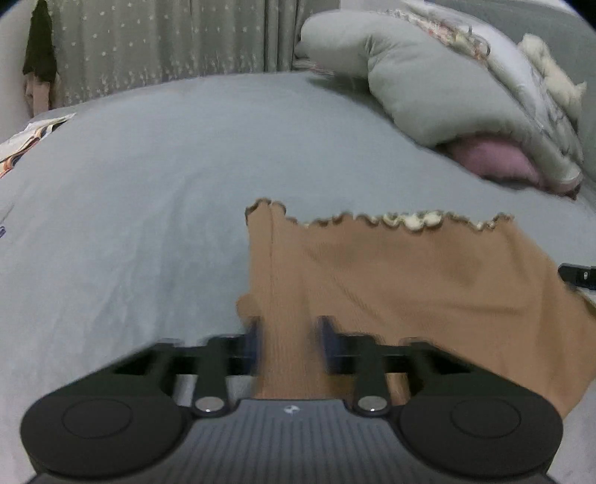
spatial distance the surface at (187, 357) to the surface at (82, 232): 11.1 inches.
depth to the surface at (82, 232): 10.1 inches.
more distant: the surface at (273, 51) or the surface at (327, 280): The surface at (273, 51).
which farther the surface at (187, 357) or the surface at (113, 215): The surface at (113, 215).
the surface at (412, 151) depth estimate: 18.6 inches.
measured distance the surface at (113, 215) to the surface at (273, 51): 82.9 inches.
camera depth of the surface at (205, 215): 11.3 inches.
